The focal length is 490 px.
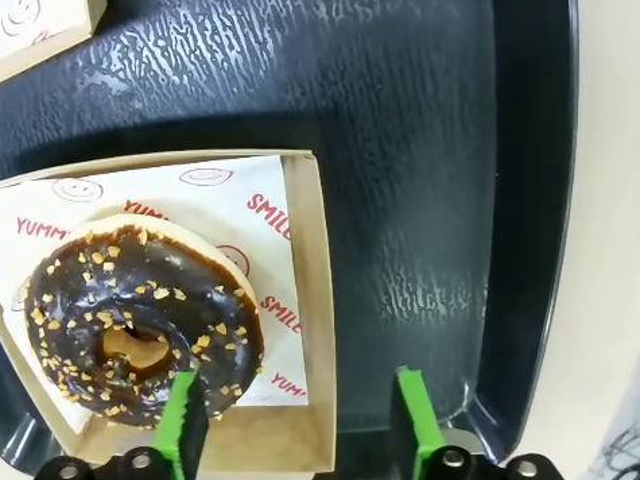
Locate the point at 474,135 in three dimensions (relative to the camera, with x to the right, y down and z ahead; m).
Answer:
(0.056, -0.037, 0.166)

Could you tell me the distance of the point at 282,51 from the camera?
0.151m

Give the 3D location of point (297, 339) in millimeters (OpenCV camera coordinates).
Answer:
(-9, 39, 189)

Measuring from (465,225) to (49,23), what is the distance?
0.545 ft

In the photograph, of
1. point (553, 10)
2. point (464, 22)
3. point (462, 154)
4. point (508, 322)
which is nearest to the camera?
point (553, 10)

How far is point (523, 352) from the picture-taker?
0.189 meters

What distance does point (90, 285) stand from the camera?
0.143 metres

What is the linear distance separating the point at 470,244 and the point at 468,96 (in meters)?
0.059

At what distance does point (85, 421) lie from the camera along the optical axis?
0.199 meters

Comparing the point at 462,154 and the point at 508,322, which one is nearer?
the point at 462,154

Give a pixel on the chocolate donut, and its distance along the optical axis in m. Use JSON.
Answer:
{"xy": [140, 325], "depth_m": 0.151}

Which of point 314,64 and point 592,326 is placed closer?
point 314,64

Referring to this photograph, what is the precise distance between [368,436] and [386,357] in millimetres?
53

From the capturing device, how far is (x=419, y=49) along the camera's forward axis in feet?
0.497

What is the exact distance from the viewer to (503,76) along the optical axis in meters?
0.155

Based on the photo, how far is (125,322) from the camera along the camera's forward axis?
5.91 inches

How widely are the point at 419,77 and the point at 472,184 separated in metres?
0.045

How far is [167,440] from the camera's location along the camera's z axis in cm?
10.1
